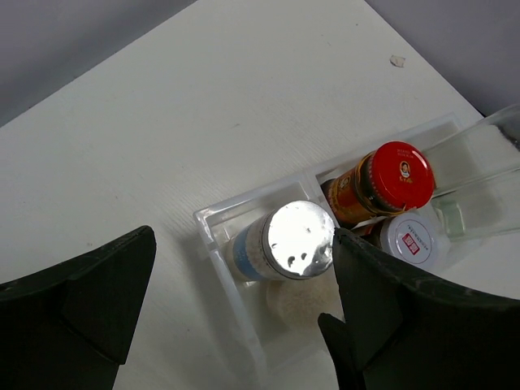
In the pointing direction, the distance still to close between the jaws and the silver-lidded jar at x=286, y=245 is 3 centimeters.
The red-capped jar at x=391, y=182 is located 18 centimeters from the end effector's fingertips.
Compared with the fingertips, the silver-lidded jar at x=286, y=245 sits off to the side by 3 centimeters to the right.
